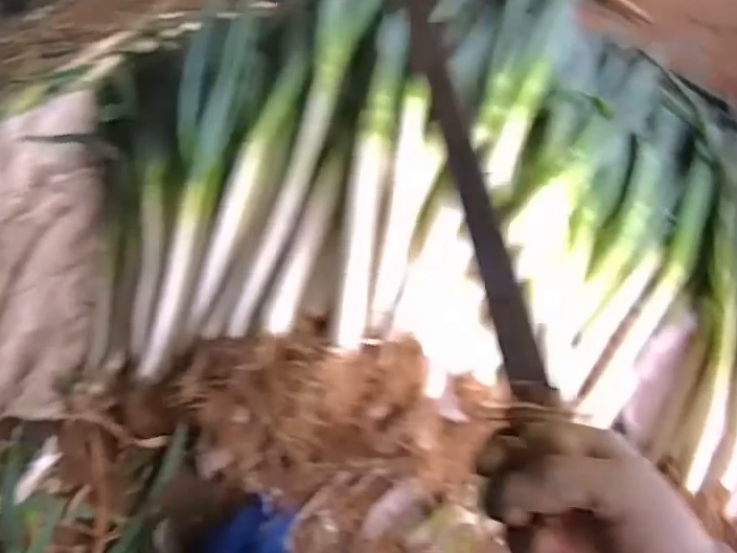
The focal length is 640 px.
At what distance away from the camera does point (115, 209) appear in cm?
116.8

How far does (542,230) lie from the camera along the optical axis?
2.754 feet

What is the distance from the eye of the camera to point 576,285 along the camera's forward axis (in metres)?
0.857

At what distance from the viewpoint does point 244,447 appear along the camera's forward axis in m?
0.879

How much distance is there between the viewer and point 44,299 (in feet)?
3.614

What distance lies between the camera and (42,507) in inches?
32.74

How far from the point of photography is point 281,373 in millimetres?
736

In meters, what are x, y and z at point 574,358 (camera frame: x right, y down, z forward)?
(0.295, 0.115, 0.881)

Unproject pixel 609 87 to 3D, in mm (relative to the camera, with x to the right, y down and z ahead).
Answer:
(383, -325, 978)

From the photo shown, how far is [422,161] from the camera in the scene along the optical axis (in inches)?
32.49

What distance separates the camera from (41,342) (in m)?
1.058
